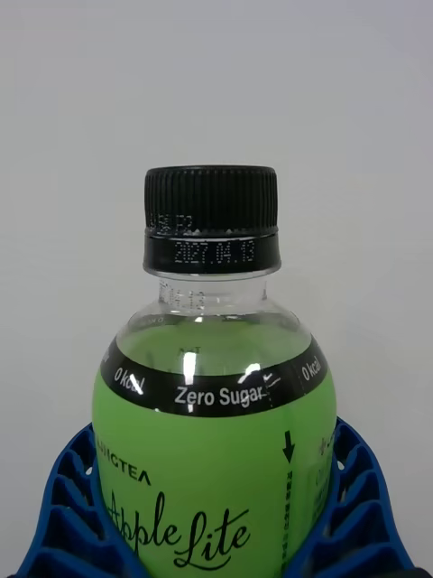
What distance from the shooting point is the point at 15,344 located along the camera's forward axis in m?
0.240

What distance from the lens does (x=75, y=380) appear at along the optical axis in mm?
231

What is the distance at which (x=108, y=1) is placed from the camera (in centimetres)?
21.6

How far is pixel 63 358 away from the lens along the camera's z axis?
0.232m

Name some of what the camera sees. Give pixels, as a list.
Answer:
- green bottle (216, 433)

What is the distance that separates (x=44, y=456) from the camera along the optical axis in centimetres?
24.2
